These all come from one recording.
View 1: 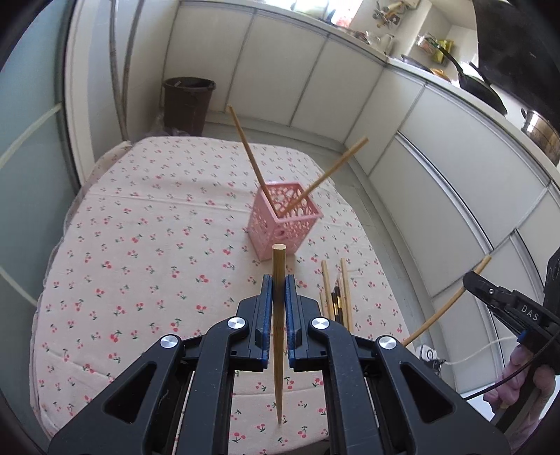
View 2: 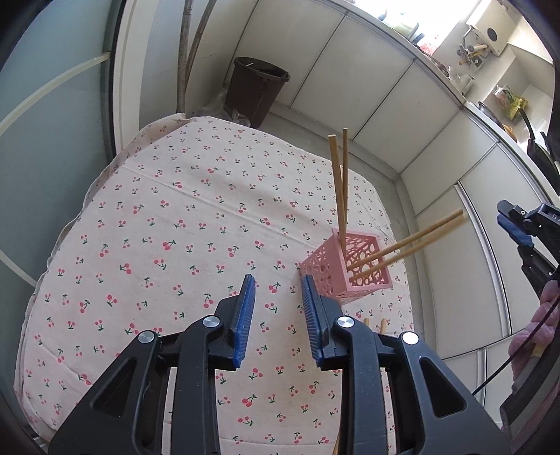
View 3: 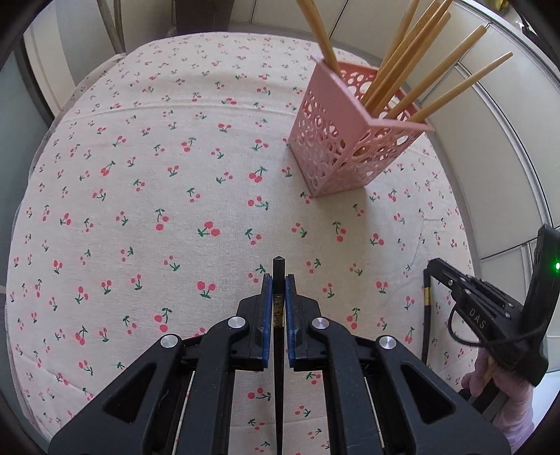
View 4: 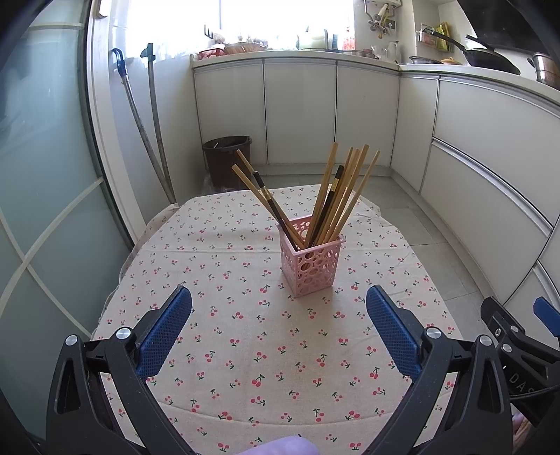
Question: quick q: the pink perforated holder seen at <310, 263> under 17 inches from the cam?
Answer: yes

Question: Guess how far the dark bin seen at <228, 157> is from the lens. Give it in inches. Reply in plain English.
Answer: Looks like 37.4 inches.

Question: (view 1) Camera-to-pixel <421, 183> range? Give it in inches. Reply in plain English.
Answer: Somewhere near 29.6 inches.

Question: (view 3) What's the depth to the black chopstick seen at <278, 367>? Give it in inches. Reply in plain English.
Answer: The camera is 4.4 inches from the black chopstick seen at <278, 367>.

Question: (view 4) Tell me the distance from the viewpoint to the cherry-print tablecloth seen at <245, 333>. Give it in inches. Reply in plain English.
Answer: 10.9 inches.

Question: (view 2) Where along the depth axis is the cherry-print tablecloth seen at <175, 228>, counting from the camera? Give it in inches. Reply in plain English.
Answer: It's 10.5 inches away.

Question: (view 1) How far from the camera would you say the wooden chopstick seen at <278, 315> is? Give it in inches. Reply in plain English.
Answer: That's 4.6 inches.

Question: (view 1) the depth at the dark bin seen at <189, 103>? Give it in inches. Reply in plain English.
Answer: About 29.8 inches from the camera.

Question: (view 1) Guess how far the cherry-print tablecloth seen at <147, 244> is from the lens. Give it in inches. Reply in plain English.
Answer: I'd estimate 11.1 inches.

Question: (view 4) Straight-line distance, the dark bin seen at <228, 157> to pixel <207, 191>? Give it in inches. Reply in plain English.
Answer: Just about 8.4 inches.

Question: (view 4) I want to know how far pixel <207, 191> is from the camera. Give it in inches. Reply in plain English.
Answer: 41.2 inches from the camera.

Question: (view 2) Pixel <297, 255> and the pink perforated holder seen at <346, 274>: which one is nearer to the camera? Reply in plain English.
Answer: It looks like the pink perforated holder seen at <346, 274> is nearer.

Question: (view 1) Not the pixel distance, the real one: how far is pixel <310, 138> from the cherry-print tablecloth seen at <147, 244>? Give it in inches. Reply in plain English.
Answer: Roughly 49.1 inches in a straight line.

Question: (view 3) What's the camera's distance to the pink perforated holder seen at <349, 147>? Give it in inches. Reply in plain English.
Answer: Around 4.9 inches.

